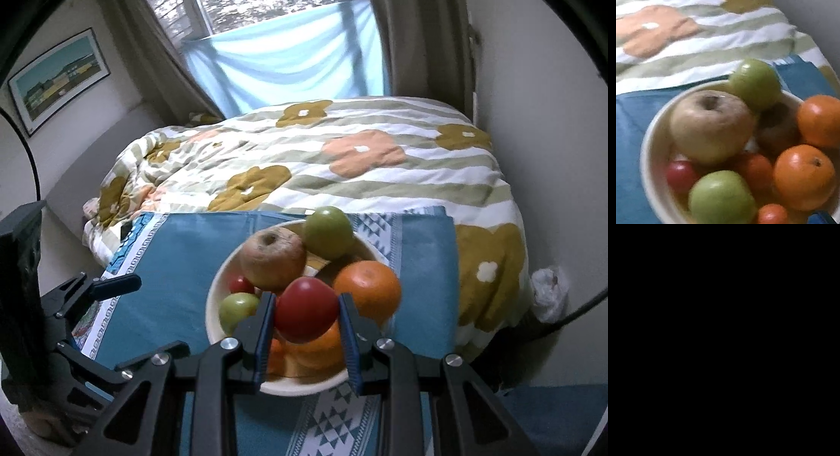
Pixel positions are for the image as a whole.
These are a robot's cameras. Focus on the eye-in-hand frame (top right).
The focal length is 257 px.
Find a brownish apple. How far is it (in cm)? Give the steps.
Location: (712, 126)
Opposite edges: (677, 103), (742, 149)
Apparent size = sqrt((742 - 677)**2 + (149 - 103)**2) = 80 px
Real size ~ 6.8 cm
Depth = focal length * real size / apparent size = 257 * 6.8 / 80 = 21.8 cm
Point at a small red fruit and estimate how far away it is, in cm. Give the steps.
Location: (681, 175)
Opposite edges: (671, 189), (690, 162)
Apparent size = sqrt((690 - 671)**2 + (189 - 162)**2) = 33 px
Real size ~ 2.7 cm
Depth = focal length * real size / apparent size = 257 * 2.7 / 33 = 21.0 cm
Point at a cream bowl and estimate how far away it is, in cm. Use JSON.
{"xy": [655, 191], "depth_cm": 20.1}
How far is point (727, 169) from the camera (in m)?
0.217
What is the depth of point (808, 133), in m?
0.217
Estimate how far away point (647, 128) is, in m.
0.275
